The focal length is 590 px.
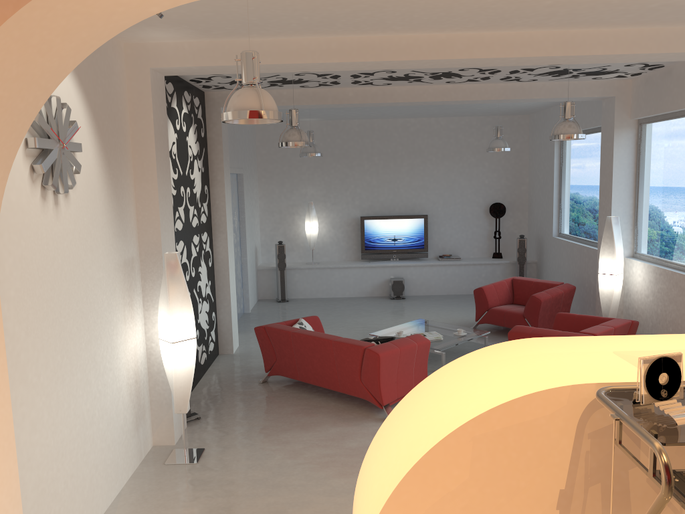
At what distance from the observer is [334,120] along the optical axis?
11.9 metres

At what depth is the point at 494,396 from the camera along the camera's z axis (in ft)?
5.94

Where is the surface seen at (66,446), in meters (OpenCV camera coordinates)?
(-1.74, 1.19, 3.75)

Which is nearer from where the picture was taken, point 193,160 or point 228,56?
point 228,56

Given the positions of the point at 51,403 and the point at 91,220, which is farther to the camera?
the point at 91,220

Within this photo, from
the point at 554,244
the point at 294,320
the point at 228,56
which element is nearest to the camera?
the point at 228,56

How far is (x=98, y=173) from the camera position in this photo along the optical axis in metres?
4.34

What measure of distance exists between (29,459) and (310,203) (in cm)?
884

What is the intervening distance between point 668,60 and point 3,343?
5.51 m

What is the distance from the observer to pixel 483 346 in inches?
321

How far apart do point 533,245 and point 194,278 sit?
739 centimetres

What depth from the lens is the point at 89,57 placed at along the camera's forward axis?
167 inches

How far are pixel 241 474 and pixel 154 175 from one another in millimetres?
2585

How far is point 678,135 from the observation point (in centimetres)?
680

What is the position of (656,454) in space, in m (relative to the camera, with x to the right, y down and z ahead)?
(0.71, 0.44, 1.33)

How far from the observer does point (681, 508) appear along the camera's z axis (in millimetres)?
1787

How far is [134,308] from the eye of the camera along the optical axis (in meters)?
4.99

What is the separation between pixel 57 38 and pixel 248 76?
1.73 m

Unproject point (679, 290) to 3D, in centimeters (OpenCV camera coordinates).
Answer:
(377, 37, 662)

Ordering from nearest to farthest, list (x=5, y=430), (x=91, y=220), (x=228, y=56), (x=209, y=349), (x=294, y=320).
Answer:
(x=5, y=430), (x=91, y=220), (x=228, y=56), (x=294, y=320), (x=209, y=349)

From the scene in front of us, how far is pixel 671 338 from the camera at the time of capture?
216cm

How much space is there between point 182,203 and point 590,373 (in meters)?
5.44

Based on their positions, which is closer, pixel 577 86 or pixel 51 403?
pixel 51 403
